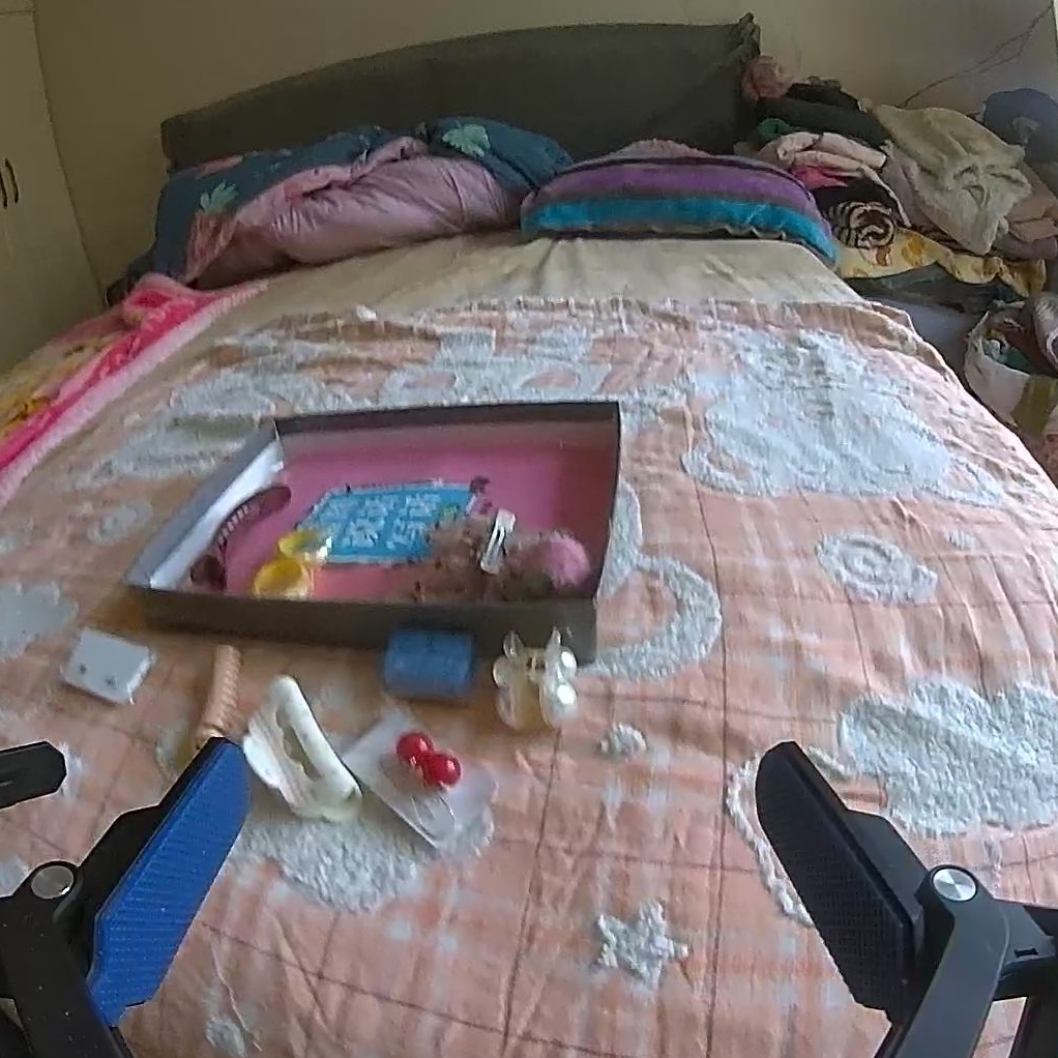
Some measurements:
<question>Which way should the wrist camera pan, left or right, to bring the white earring card @ <106, 665> to the middle of the image?</question>
<answer>left</answer>
<question>Which way in the image should the pearl clip be dragged so it ends up nearer the white earring card @ <106, 665>, left or right?</question>
<answer>left</answer>
